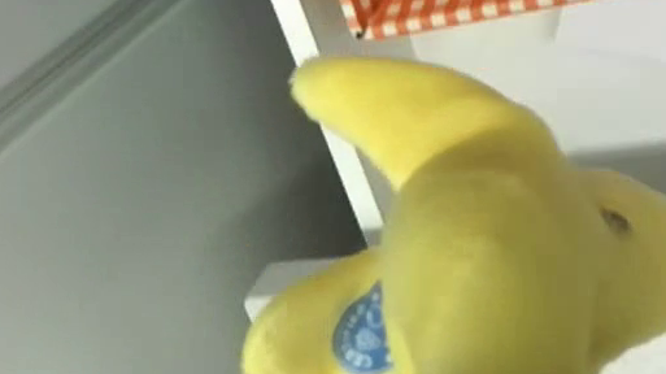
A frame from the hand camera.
Distance of the banana at <491, 273> from the lens?
[1] 147mm [2] 81mm [3] 493mm [4] 270mm
1
Given point <182, 290> and point <468, 100>, return the one closer to the camera.
[1] point <468, 100> [2] point <182, 290>
1
Please give distance of point <586, 47> from the banana at <491, 273>.
[1] 350mm [2] 102mm [3] 189mm
1
Need depth of point <482, 299> from the camera.
[1] 79mm [2] 146mm [3] 501mm [4] 270mm
2
Guess how far point <586, 47> is from the lens.
[1] 776mm [2] 473mm
2
Of point <339, 69> and point <638, 108>, which lies nearer to the camera?
[1] point <638, 108> [2] point <339, 69>
2
Compute the norm of the vector from point <482, 299> to point <287, 325>.
[1] 7mm [2] 15mm [3] 64mm [4] 31mm
3
